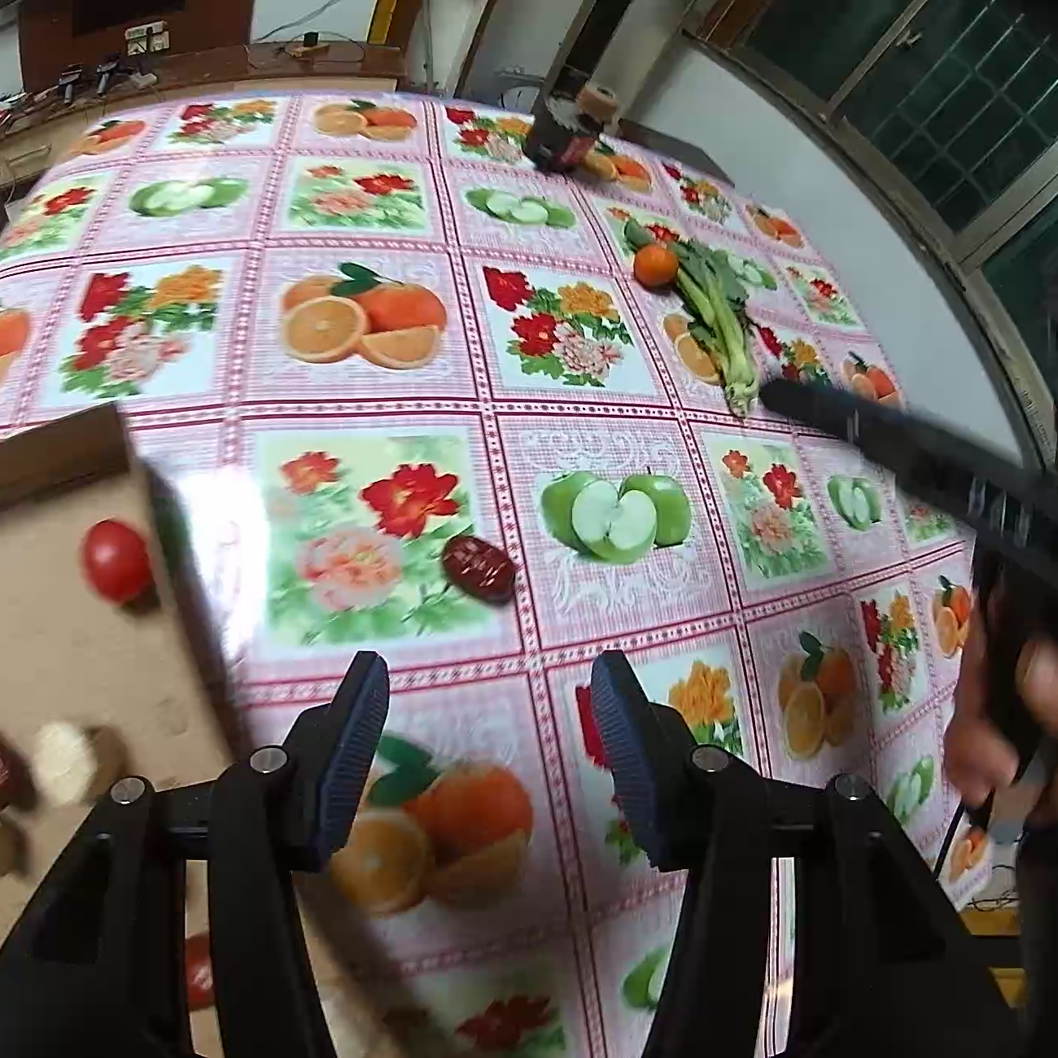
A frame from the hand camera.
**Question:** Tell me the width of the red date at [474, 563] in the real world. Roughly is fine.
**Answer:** About 21 mm, judging by the image.

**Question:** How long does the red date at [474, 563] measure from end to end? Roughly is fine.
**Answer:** Around 31 mm long.

